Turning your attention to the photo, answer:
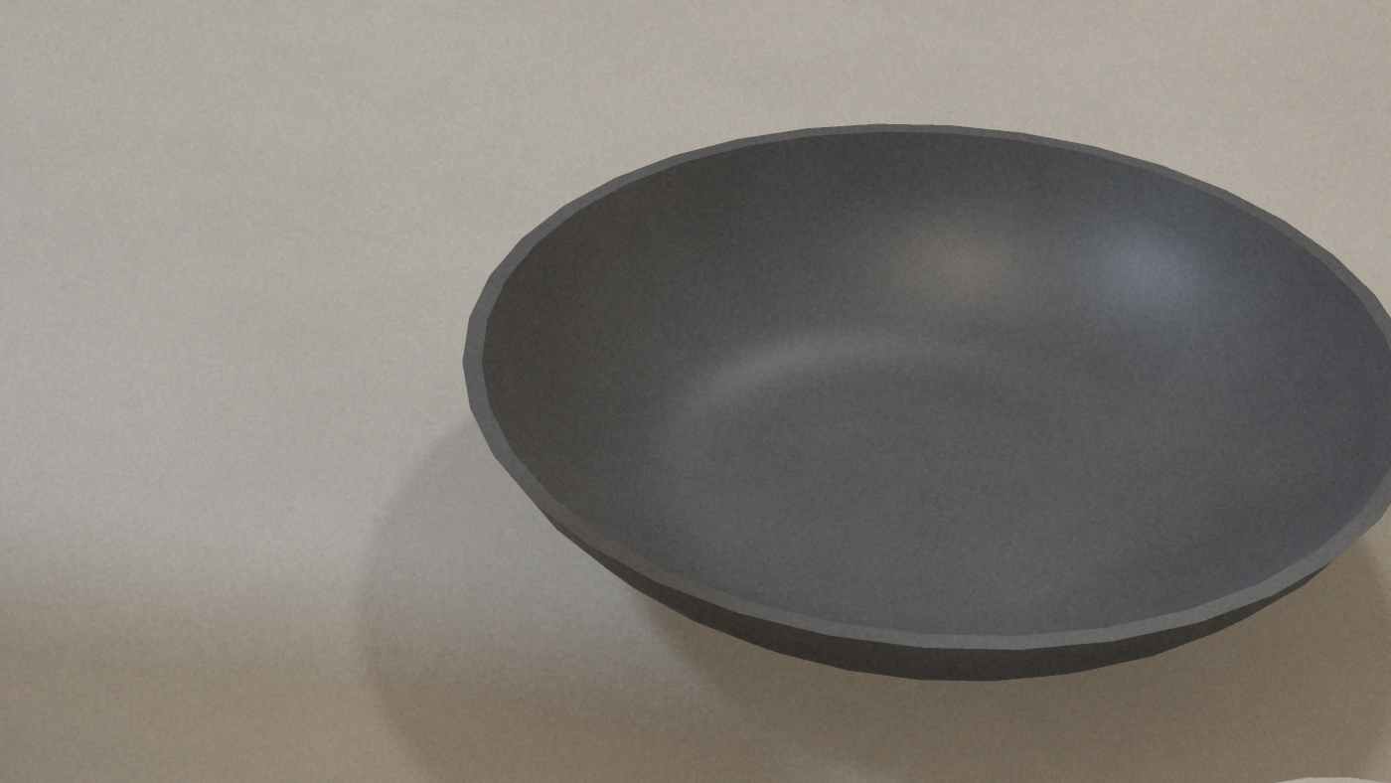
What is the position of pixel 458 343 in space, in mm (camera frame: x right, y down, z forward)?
(-43, -9, 500)

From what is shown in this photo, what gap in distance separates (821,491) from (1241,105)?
0.17 meters

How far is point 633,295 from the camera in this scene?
481 mm

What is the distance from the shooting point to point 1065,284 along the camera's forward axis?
49.4 cm

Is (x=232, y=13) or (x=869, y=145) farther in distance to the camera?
(x=232, y=13)

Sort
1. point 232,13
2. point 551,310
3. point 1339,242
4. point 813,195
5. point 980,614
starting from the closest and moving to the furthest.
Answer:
point 980,614 < point 551,310 < point 813,195 < point 1339,242 < point 232,13

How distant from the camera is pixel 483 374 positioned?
1.424 feet

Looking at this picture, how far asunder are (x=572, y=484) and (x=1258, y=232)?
13.0 cm

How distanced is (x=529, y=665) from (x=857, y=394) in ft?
0.29

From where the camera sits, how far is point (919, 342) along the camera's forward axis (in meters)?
0.49

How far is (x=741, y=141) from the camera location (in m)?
0.50

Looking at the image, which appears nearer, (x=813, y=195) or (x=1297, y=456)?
(x=1297, y=456)

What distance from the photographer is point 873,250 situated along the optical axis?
0.50m

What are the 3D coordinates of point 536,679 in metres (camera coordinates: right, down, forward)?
(-0.024, 0.044, 0.422)

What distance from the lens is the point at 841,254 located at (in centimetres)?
49.9

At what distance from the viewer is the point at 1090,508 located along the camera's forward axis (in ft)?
1.49
